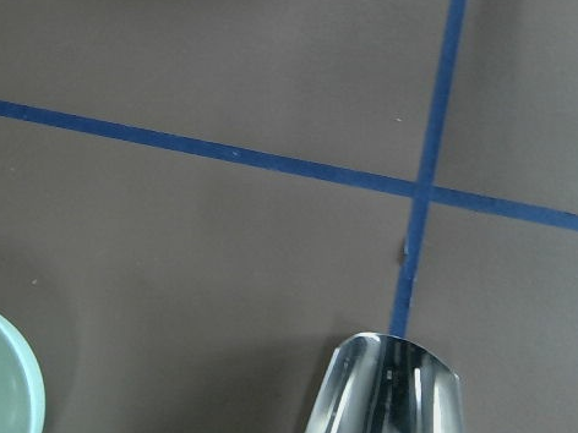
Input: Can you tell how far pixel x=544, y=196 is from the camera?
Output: From where the picture was taken, pixel x=544, y=196 is about 34.9 cm away.
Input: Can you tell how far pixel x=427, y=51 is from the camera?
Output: From where the picture was taken, pixel x=427, y=51 is about 36.2 cm away.
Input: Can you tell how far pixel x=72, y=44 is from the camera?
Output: From where the picture was taken, pixel x=72, y=44 is about 36.7 cm away.
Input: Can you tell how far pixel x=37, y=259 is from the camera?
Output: From where the picture was taken, pixel x=37, y=259 is about 35.0 cm away.
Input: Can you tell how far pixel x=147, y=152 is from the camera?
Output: From where the picture was taken, pixel x=147, y=152 is about 35.7 cm away.
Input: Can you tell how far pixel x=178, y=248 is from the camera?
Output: From where the picture was taken, pixel x=178, y=248 is about 34.9 cm away.
